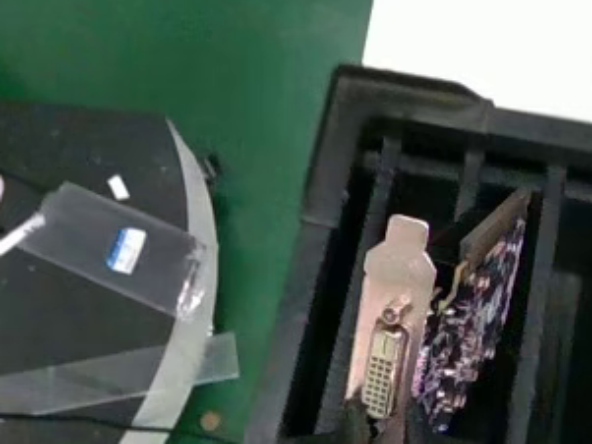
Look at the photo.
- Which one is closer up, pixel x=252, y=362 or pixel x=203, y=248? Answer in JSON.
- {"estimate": "pixel x=203, y=248"}
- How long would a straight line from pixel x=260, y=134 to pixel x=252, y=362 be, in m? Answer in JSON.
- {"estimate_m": 0.37}
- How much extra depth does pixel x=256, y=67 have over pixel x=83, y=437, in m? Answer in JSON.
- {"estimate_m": 0.40}
